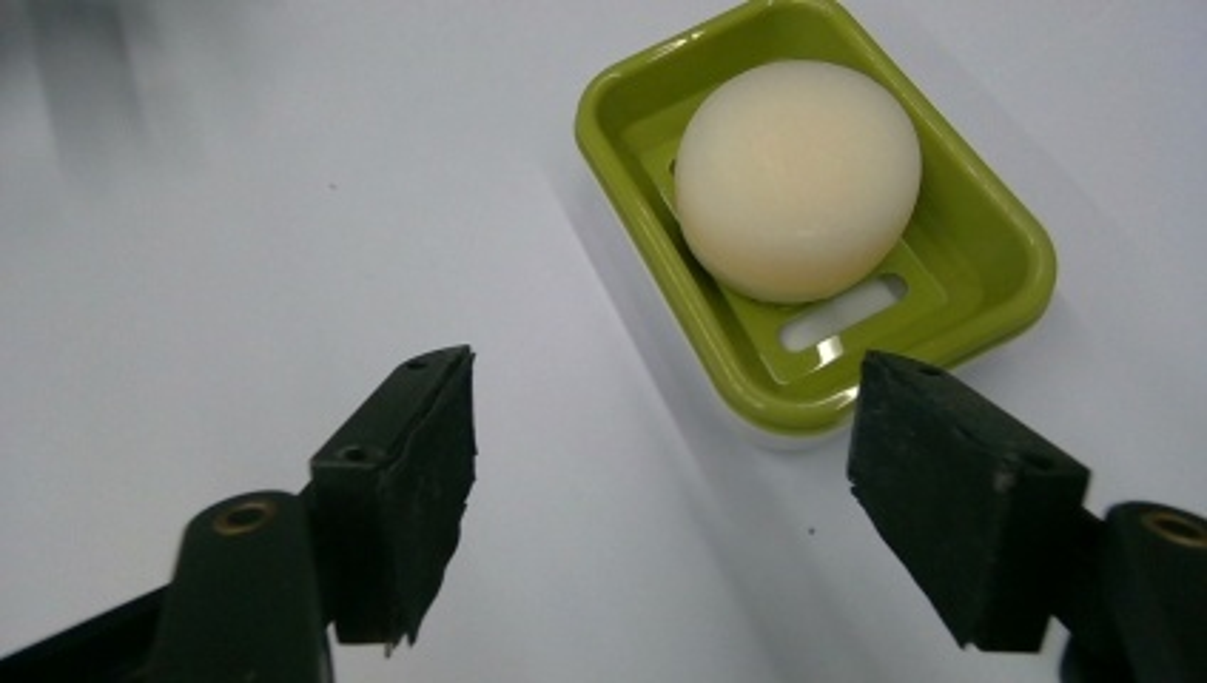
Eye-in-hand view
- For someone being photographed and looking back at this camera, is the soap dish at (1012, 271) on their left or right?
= left
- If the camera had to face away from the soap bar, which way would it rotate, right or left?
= left
